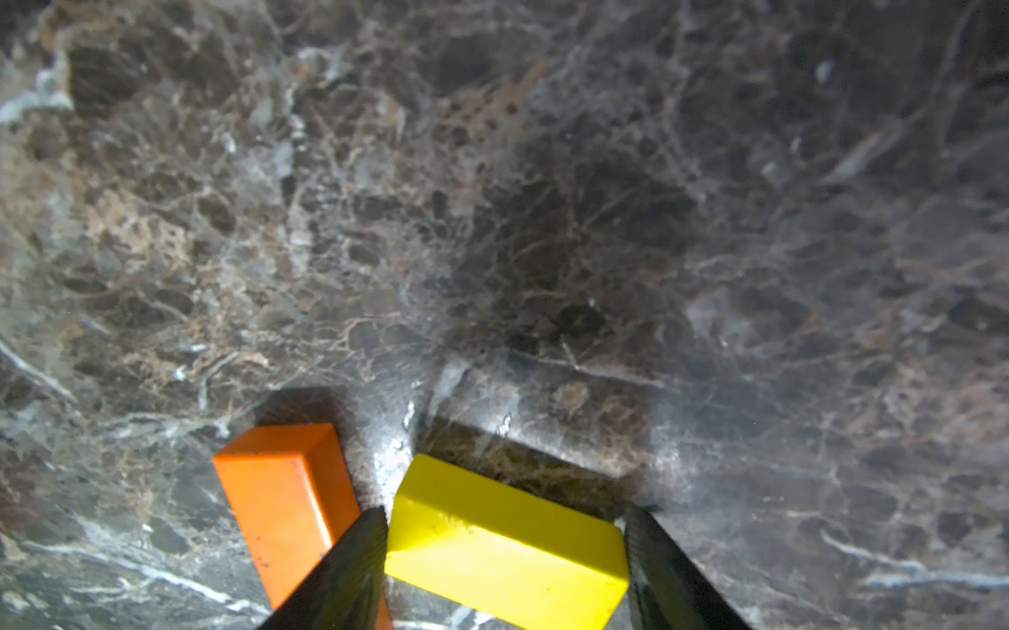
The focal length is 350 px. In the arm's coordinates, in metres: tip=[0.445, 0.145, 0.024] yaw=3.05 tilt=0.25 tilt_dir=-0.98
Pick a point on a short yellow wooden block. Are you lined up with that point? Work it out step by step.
Short yellow wooden block: pixel (508, 550)
Spot straight below the gripper: (501, 525)
Gap right in the image ~ 0.003 m
Gap up in the image ~ -0.001 m
Image right, in the arm's axes = (cos(yaw), sin(yaw)) = (cos(3.05), sin(3.05)) = (-0.996, 0.091)
Image up, in the arm's axes = (-sin(yaw), cos(yaw)) = (-0.091, -0.996)
Move = gap right * image right + gap up * image up = 0.003 * (-0.996, 0.091) + (-0.001) * (-0.091, -0.996) = (-0.003, 0.001) m
Target = tip + move = (0.445, 0.145) + (-0.003, 0.001) = (0.442, 0.146) m
Distance to move = sqrt((-0.003)**2 + 0.001**2) = 0.003 m
Lined up (within 0.02 m)? 0.003 < 0.02, so yes
